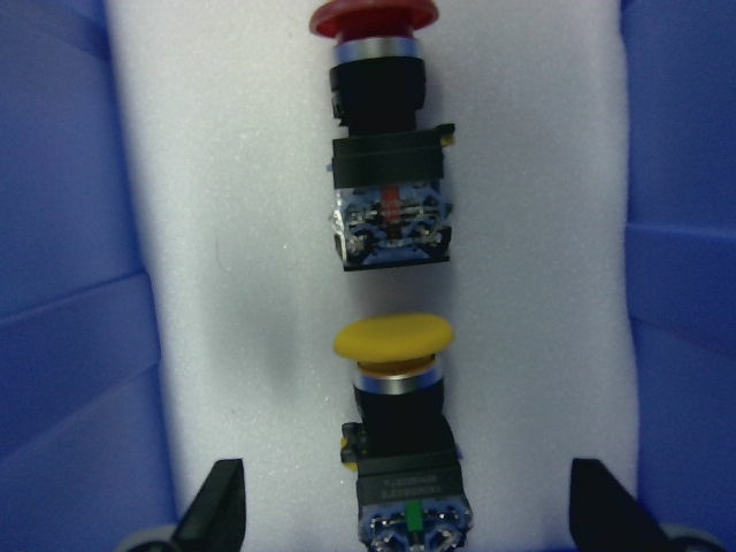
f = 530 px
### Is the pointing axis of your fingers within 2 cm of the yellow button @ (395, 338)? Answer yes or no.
No.

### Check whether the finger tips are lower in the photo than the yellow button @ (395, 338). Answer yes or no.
Yes.

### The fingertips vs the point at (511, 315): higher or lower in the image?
Lower.

